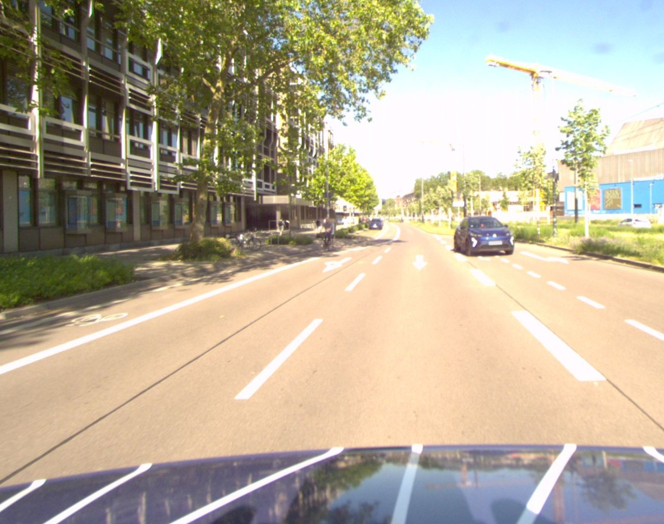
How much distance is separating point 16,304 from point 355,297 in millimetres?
6449

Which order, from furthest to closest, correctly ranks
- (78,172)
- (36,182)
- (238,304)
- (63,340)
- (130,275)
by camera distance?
(78,172) > (36,182) > (130,275) > (238,304) > (63,340)

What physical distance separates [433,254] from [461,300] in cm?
1102

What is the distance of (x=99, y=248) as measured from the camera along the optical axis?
23684 mm

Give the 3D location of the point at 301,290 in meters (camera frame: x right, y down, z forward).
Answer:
(-0.59, 0.65, 11.45)

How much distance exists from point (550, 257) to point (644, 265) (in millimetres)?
4453

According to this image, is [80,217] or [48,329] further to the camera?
[80,217]

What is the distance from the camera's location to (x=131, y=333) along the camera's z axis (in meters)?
8.08

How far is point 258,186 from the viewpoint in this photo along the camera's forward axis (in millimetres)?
48103

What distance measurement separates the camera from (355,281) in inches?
486

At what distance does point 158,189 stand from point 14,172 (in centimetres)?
738

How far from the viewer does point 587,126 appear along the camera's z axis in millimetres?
16632

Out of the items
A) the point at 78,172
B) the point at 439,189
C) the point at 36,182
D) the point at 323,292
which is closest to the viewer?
the point at 323,292

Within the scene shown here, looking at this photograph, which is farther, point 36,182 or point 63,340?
point 36,182

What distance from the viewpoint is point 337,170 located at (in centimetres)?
3959

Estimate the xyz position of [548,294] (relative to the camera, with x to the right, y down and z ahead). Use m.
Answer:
(4.48, 0.69, 8.65)

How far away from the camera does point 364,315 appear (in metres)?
8.06

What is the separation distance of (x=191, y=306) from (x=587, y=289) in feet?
27.2

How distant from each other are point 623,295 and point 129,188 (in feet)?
72.9

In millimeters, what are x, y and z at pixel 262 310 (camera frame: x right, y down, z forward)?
(-1179, 892, 9139)

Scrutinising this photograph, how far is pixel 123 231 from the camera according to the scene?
24575mm

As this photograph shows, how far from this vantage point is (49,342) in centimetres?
793

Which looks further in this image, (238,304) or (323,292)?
(323,292)
